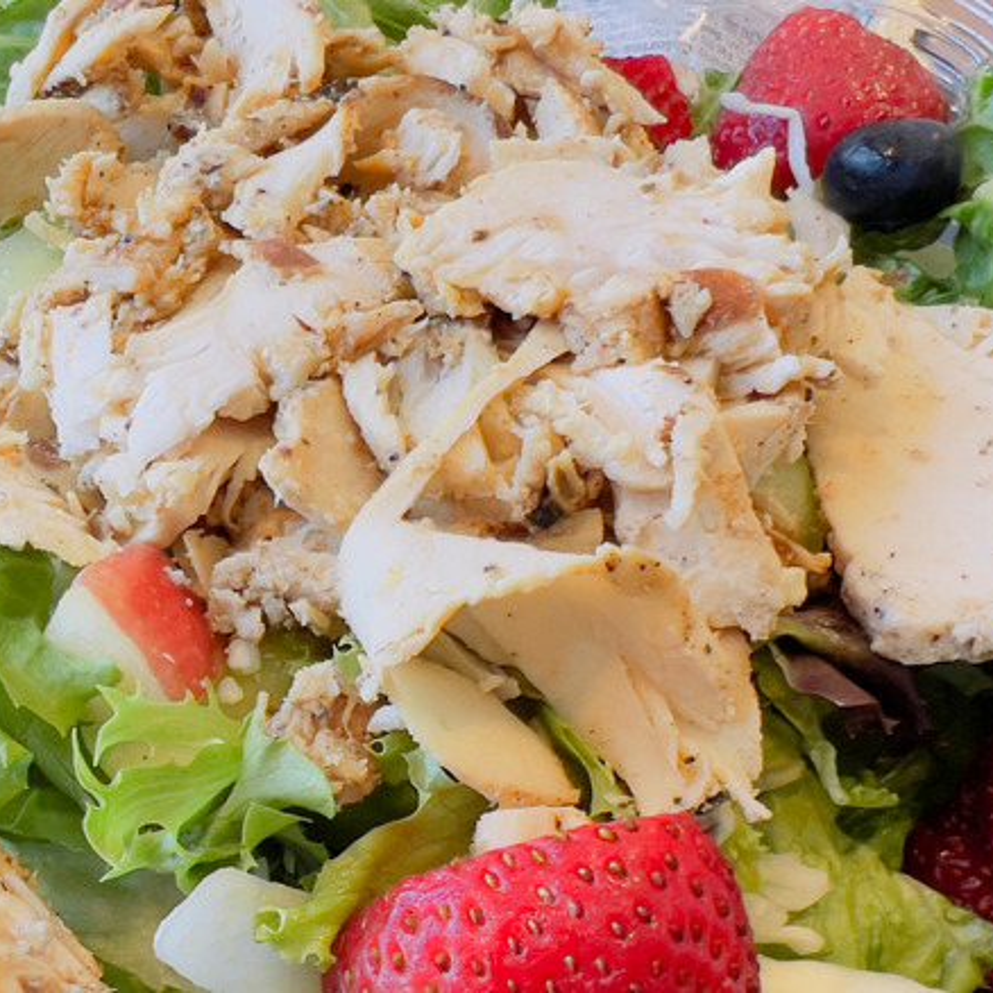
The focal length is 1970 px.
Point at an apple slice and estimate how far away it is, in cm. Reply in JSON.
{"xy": [139, 624], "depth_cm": 21.1}
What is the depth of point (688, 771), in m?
0.205
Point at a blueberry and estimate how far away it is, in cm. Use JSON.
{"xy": [894, 173], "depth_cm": 27.1}
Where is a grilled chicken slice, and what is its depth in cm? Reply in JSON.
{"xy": [599, 248], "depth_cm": 22.7}
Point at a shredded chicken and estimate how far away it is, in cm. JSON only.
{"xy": [5, 155], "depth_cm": 25.3}
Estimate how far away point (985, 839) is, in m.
0.224
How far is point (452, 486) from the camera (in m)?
0.212
